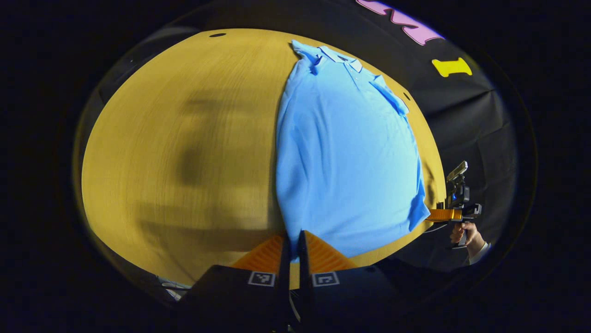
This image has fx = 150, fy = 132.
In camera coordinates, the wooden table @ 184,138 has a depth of 12.8 cm.
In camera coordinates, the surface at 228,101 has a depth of 16.0 cm.
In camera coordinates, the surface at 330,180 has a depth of 17.6 cm.
